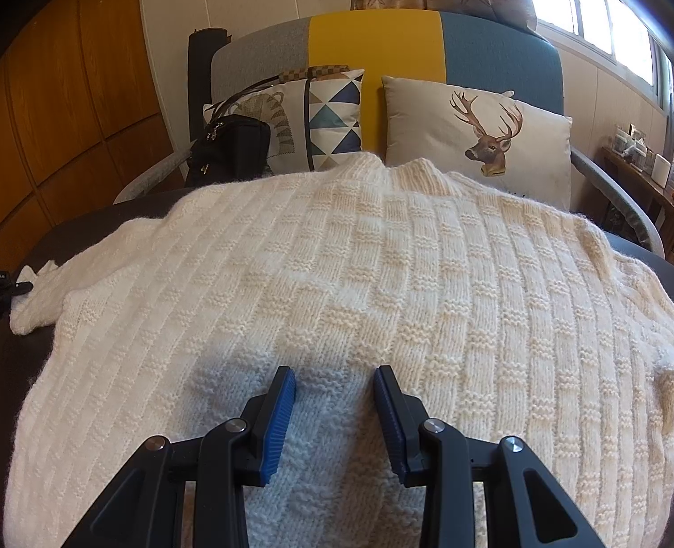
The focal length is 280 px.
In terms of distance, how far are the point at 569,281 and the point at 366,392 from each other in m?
0.146

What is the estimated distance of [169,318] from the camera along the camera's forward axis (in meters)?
0.138

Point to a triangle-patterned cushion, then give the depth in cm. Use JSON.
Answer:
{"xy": [335, 118], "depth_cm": 58.7}

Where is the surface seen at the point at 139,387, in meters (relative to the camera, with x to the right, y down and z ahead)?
(-0.105, 0.057, 0.108)

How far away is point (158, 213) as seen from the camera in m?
0.314

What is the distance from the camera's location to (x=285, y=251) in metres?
0.163

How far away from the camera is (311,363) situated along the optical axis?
0.368 ft

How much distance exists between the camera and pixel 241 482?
5.5cm

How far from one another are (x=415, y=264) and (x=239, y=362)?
0.103 m

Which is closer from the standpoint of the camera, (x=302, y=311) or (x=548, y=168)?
(x=302, y=311)

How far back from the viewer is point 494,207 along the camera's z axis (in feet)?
0.581

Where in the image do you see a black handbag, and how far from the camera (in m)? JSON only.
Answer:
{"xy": [233, 150], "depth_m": 0.568}

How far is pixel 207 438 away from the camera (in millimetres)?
62

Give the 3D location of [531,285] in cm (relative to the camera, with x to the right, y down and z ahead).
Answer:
(11.3, 0.4, 13.0)

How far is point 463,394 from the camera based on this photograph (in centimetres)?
9.7

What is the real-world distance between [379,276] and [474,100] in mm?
620

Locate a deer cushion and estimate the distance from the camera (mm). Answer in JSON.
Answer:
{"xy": [478, 132], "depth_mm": 502}

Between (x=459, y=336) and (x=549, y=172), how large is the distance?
0.652m

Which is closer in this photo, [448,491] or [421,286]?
[448,491]

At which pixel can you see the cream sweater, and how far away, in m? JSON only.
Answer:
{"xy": [340, 292], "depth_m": 0.137}

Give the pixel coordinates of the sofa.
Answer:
[496, 47]

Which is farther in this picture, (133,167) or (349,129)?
(133,167)

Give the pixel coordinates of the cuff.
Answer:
[27, 300]
